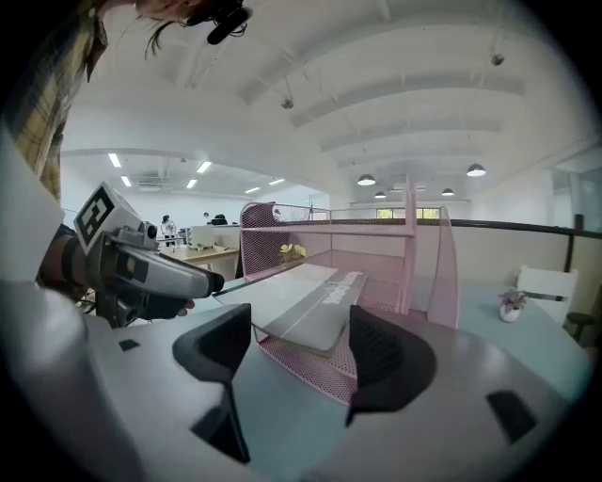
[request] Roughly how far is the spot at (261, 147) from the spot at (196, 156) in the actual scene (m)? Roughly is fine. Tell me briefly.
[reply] Looks like 1.4 m.
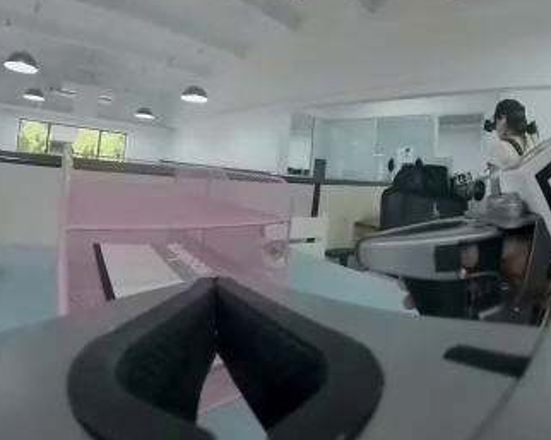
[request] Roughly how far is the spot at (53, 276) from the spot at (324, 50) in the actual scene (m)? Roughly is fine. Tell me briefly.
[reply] Looks like 4.3 m.
